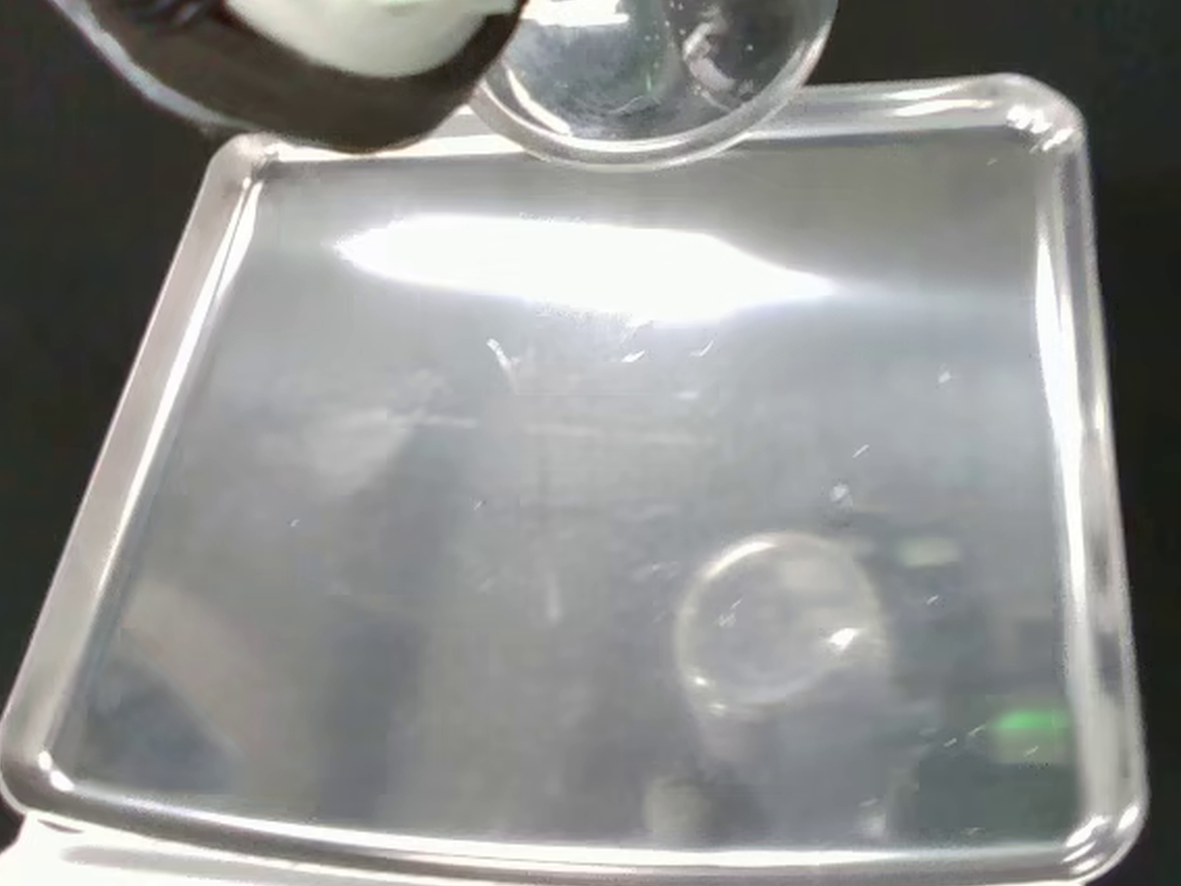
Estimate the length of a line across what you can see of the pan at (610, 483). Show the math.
Actual span ~ 19.0 cm
Edges: (76, 529), (1110, 477)
Span in the image = sqrt((1110 - 76)**2 + (529 - 477)**2) = 1035 px
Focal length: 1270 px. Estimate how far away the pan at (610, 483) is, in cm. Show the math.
Distance = focal length * actual span / span in the image = 1270 * 19.0 / 1035 = 23.3 cm
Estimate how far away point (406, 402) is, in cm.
24.9
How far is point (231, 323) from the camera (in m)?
0.267
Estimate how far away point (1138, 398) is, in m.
0.225
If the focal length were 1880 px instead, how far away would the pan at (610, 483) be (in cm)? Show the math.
Distance = focal length * actual span / span in the image = 1880 * 19.0 / 1035 = 34.5 cm
